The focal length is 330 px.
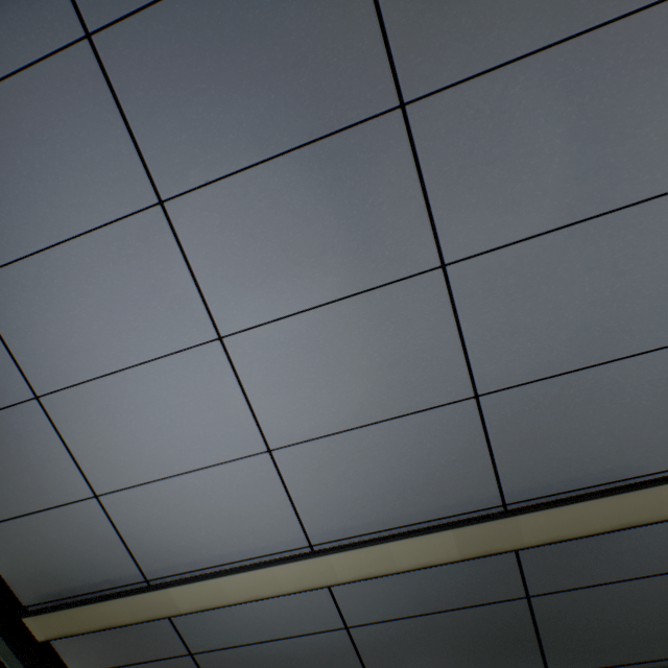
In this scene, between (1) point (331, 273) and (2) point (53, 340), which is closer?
(1) point (331, 273)

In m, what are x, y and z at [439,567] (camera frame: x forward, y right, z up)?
(1.42, 0.45, -0.99)

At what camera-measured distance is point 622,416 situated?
1.19 metres

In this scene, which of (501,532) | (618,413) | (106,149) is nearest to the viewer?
(106,149)

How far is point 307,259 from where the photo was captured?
3.66 ft

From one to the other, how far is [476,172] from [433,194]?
0.14m

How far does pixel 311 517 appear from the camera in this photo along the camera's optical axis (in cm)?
140

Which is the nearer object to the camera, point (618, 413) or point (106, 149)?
point (106, 149)

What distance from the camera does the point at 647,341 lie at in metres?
1.11

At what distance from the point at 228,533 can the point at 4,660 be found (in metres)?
1.45

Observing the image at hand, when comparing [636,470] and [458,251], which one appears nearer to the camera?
[458,251]

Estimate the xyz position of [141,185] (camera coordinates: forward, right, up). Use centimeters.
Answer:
(109, -63, 48)

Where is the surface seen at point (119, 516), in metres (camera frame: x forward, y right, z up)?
(1.46, -0.94, -0.80)

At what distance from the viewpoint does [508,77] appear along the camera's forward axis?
0.95 meters

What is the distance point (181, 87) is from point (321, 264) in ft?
2.20

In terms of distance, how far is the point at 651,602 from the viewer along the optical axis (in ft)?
4.58

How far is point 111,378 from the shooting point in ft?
4.22

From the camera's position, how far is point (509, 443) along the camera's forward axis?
125 cm

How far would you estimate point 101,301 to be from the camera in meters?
1.20

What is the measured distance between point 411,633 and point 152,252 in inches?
77.0

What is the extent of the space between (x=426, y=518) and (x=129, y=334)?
4.46 feet

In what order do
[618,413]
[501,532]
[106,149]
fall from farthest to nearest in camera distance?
1. [501,532]
2. [618,413]
3. [106,149]

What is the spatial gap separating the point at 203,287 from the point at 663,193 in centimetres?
147
